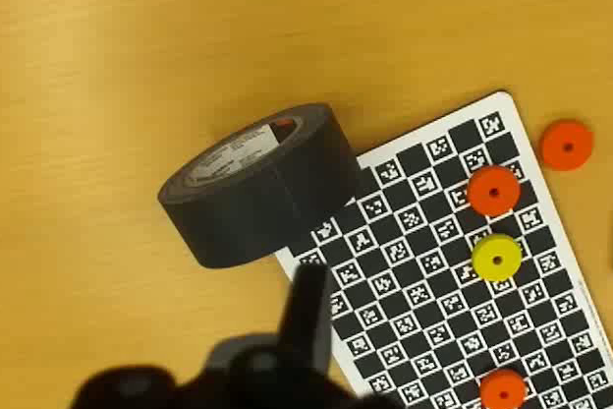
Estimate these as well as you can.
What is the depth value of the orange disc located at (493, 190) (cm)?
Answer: approximately 51.9 centimetres
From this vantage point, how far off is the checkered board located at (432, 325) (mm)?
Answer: approximately 558 millimetres
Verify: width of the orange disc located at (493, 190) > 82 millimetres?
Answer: no
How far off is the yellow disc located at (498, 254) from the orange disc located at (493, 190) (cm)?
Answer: approximately 5.1 centimetres
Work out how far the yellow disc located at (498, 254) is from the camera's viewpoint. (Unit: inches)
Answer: approximately 21.1 inches
